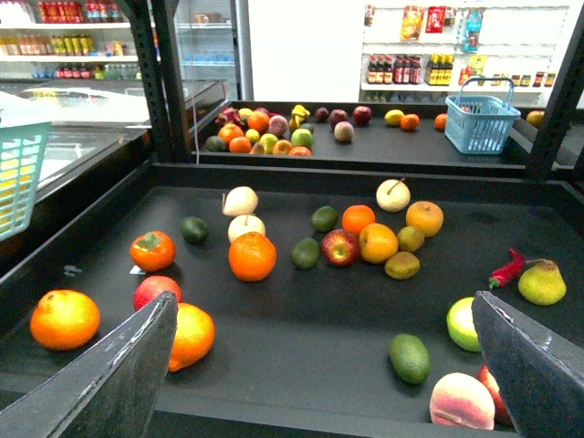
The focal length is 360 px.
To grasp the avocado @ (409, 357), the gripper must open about 5.7 cm.
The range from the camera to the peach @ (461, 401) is 43.7 cm.
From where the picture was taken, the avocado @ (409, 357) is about 52.0 cm away.
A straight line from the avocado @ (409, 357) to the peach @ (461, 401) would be 9.4 cm long.
